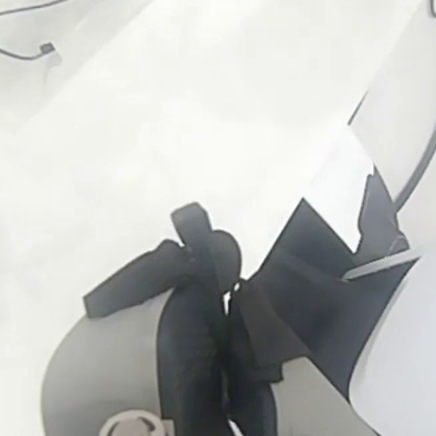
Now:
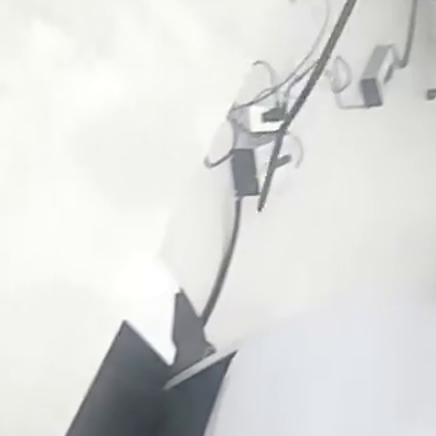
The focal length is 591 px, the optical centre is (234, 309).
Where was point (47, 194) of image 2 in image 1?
[197, 99]
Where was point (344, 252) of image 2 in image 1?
out of view
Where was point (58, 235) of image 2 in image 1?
[207, 145]
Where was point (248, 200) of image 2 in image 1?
out of view
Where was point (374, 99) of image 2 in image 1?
out of view
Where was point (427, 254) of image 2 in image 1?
out of view
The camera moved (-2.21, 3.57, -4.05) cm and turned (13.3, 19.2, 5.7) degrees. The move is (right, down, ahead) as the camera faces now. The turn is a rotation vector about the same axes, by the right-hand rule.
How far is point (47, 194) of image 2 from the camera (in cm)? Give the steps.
Match in image 1: (197, 99)
Lens distortion: small
With the camera's turn undone = (197, 99) rotated by (-13.3, -19.2, -5.7) degrees = (-22, 249)
Disparity in x = -22 - 47 = -69 px
Pixels from centre = -22 - 234 = -256 px
Depth = (focal length × move right - pixels from centre × move ahead) / disparity = (591 × (-2.21) - (-256) × (-4.05)) / (-69) = (-1306.11 - 1036.8) / (-69) = -2342.91 / (-69) = 34.0 cm
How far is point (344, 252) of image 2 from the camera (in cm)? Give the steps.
Match in image 1: out of view, so can't triangulate
Estimated depth ≈ 237.4 cm
